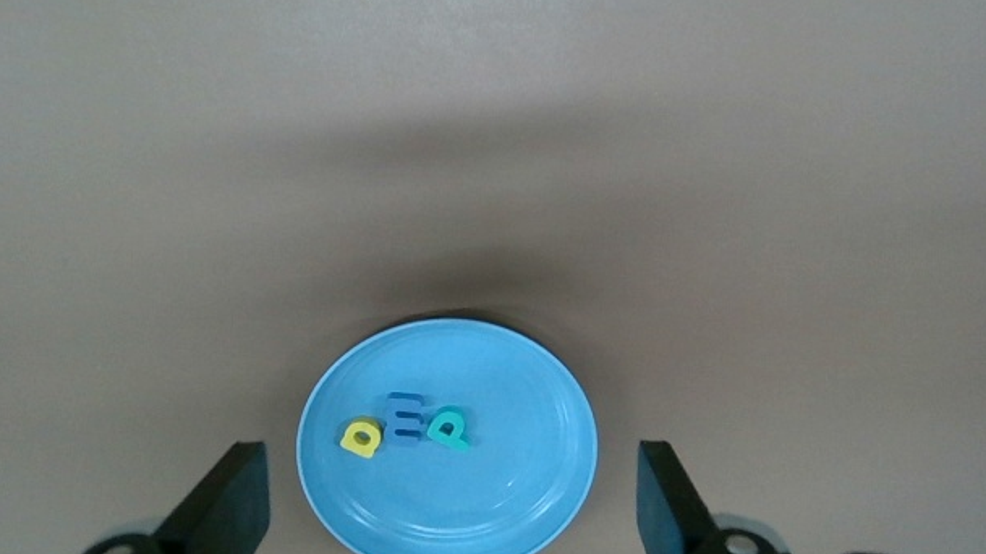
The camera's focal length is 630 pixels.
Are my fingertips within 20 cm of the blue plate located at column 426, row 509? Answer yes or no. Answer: no
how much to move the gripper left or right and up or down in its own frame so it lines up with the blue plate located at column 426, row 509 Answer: 3.8 cm to the left and 16.9 cm down
